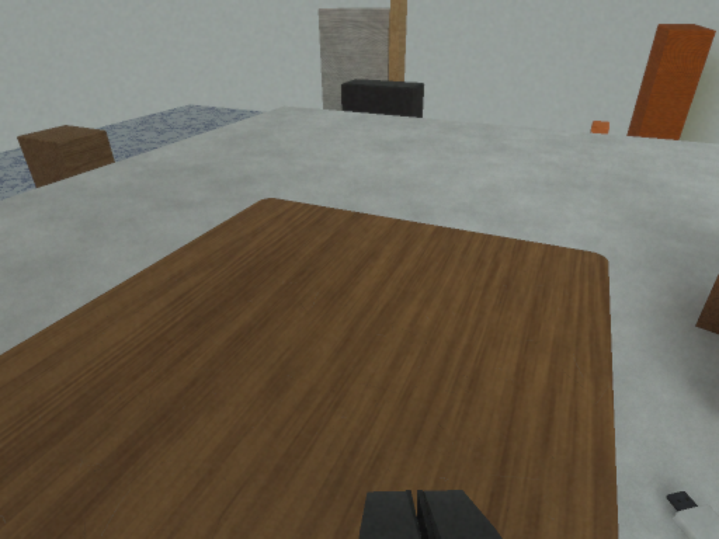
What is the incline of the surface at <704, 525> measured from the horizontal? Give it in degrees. 0
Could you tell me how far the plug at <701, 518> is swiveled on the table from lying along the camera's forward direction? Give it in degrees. 12
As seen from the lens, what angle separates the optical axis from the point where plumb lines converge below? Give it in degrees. 60
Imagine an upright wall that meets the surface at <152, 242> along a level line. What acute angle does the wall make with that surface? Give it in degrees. 90
